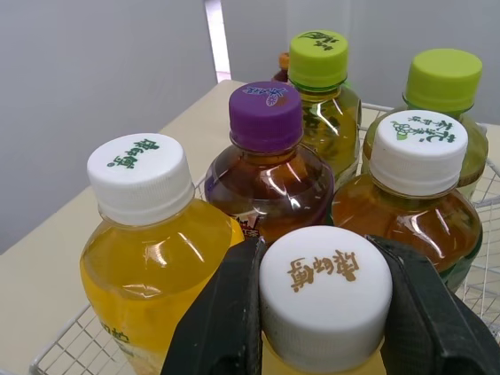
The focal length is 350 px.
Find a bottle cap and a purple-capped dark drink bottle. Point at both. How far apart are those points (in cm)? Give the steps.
Bottle cap: at (325, 279), depth ≈ 7.6 cm
Purple-capped dark drink bottle: at (267, 181), depth ≈ 15.7 cm
Difference across the image ≈ 3.3 cm
Depth difference = 15.7 − 7.6 = 8.1 cm
Distance = √(difference across the image² + depth difference²) = √(3.3² + 8.1²) = 8.7 cm
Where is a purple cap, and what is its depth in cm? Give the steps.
Pixel: (264, 108)
Opposite edges: (230, 119), (302, 115)
Size in the image = √((302 − 230)² + (119 − 115)²) = 72 px
Real size ≈ 3.0 cm
Distance = focal length × real size / size in the image = 350 × 3.0 / 72 = 14.6 cm
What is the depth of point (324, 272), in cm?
7.8
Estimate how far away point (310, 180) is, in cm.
16.5
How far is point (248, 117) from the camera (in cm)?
13.9
